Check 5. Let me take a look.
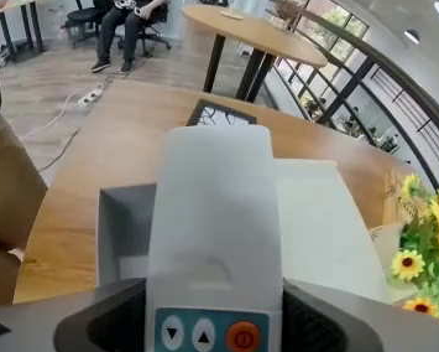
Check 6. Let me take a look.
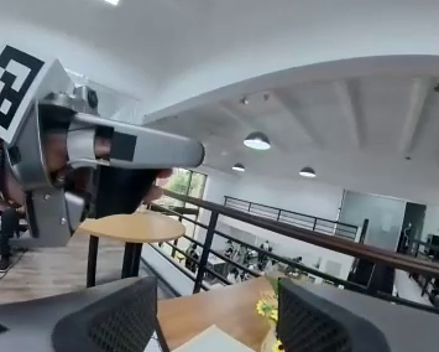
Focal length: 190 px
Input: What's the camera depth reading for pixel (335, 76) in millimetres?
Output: 1192 millimeters
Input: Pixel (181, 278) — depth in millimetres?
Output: 1831 millimeters
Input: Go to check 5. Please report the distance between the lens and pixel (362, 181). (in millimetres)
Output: 349 millimeters
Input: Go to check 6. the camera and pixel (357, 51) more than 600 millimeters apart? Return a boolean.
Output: true
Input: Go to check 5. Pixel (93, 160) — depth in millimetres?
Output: 216 millimeters
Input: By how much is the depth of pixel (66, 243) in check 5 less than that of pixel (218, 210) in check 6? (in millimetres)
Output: 1436 millimeters
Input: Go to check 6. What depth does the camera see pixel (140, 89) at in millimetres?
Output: 2877 millimeters
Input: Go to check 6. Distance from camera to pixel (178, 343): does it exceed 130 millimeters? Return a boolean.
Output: true
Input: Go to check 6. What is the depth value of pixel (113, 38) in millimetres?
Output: 2400 millimeters
